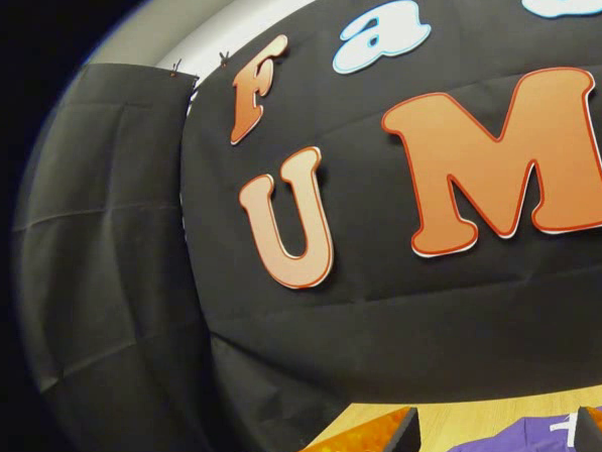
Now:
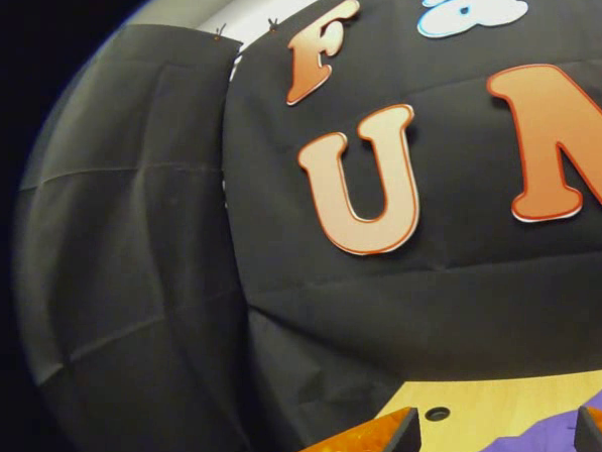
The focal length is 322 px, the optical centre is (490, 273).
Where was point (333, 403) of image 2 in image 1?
[291, 420]
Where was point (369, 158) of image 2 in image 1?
[291, 200]
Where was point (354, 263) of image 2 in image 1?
[290, 296]
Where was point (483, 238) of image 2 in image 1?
[394, 272]
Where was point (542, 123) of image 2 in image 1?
[432, 156]
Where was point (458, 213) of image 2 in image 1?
[367, 249]
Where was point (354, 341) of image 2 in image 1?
[300, 366]
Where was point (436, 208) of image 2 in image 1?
[349, 245]
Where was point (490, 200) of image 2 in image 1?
[397, 235]
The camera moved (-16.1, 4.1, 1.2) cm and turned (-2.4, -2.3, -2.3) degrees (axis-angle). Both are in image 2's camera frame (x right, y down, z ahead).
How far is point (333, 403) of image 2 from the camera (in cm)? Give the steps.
Same point in image 1: (291, 420)
Lens distortion: too large to triangulate
Estimated depth: about 86.0 cm
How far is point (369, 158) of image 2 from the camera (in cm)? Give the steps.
Same point in image 1: (291, 200)
Lens distortion: too large to triangulate
Estimated depth: about 63.5 cm
